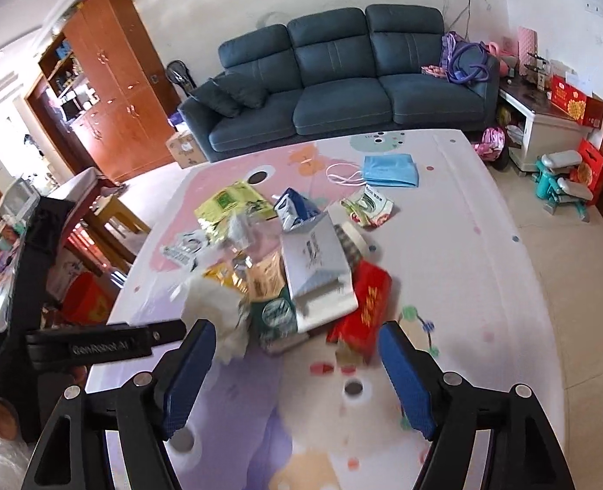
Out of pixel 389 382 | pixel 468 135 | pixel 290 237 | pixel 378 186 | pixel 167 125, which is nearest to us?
pixel 389 382

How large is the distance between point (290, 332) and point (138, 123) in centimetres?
282.5

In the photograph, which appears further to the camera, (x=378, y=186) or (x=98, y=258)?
(x=98, y=258)

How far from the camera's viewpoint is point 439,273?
27.3cm

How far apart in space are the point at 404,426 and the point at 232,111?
187.6 centimetres

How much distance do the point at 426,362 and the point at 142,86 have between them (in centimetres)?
275.4

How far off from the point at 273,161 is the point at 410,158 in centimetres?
27.2

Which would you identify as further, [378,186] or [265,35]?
[265,35]

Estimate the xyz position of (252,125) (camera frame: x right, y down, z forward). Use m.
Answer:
(-0.302, -0.758, 1.545)

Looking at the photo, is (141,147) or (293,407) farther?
(141,147)

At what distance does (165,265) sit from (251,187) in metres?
0.206

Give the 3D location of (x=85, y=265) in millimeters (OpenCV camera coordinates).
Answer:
(-1571, 124, 1471)

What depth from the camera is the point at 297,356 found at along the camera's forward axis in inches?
10.14

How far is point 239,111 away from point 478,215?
1.737m

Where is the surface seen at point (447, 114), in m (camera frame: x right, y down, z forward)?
(0.847, -0.769, 1.251)

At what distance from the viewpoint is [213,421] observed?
8.91 inches

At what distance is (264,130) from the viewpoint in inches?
60.63

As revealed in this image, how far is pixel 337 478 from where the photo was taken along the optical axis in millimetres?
166

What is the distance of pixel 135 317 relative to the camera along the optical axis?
0.351 metres

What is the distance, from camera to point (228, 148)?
5.434 ft

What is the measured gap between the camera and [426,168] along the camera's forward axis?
1.290ft

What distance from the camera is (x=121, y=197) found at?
2.436 meters

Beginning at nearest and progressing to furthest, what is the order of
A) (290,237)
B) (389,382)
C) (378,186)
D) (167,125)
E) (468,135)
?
(389,382), (290,237), (378,186), (468,135), (167,125)
